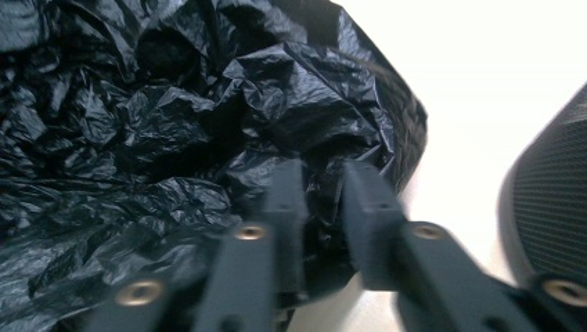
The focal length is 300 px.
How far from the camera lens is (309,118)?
5.74 inches

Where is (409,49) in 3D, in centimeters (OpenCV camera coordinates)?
(10.5, -10.7, 27.3)

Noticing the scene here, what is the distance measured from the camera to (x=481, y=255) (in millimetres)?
168

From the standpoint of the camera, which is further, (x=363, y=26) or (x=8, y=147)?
(x=363, y=26)

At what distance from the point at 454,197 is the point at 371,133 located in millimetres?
90

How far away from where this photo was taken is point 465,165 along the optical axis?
0.202 metres

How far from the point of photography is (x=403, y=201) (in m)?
0.185

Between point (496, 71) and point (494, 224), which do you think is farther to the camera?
point (496, 71)

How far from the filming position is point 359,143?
13.5cm

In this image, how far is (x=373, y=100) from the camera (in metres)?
0.144

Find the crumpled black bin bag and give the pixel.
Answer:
(159, 132)

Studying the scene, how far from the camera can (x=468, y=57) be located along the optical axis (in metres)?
0.270

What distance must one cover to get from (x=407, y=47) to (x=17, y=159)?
289 millimetres

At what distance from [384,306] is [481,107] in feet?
0.579

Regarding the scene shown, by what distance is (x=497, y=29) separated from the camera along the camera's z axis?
0.978 ft

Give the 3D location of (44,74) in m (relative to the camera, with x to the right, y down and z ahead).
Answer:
(-0.125, -0.047, 0.150)

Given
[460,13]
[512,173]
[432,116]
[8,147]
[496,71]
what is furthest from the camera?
[460,13]

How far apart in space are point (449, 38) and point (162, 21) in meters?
0.254
